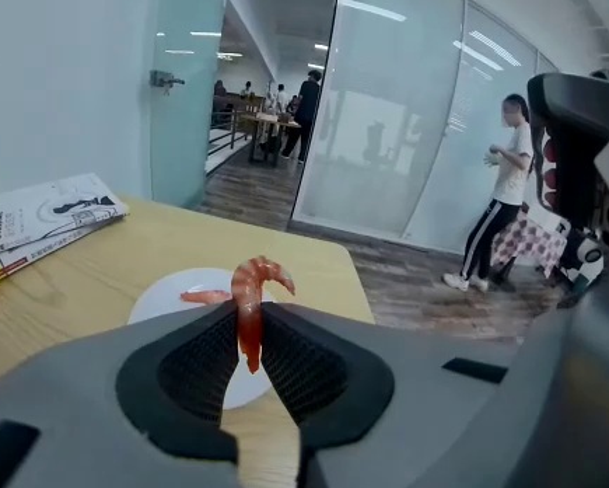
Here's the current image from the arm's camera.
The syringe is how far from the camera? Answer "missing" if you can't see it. missing
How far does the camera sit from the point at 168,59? From where the picture was taken, the point at 168,59 is about 0.64 m away.
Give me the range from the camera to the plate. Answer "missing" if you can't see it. Along the camera's viewing axis, the plate is 0.19 m out.
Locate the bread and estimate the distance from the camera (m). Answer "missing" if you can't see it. missing
